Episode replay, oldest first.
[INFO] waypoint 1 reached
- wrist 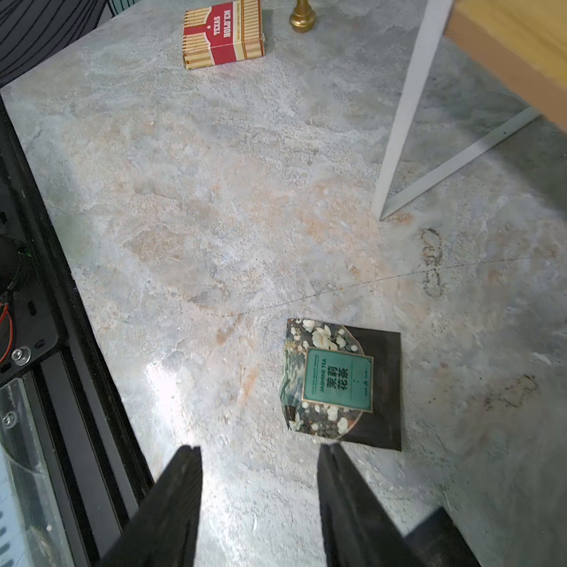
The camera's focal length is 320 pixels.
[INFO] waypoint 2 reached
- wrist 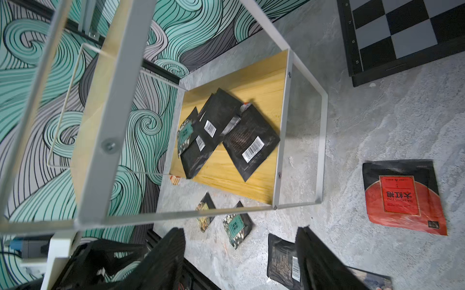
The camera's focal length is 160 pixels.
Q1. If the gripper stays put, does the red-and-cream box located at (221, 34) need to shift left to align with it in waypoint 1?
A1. no

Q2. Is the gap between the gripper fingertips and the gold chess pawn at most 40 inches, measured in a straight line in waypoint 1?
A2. yes

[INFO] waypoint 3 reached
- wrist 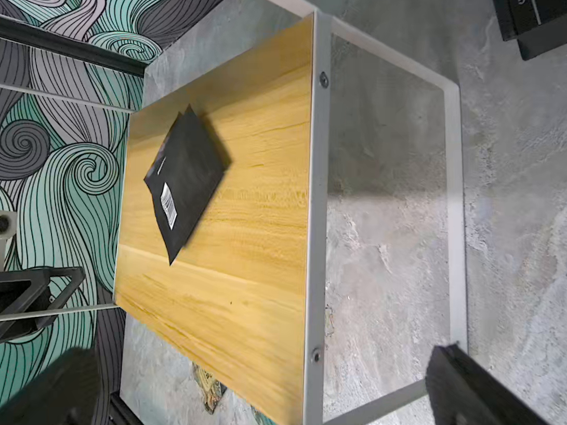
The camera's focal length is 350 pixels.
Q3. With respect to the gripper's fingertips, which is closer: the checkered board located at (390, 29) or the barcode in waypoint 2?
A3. barcode

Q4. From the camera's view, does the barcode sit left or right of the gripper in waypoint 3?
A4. left

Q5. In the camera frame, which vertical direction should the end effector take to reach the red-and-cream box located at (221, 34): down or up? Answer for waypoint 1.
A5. up

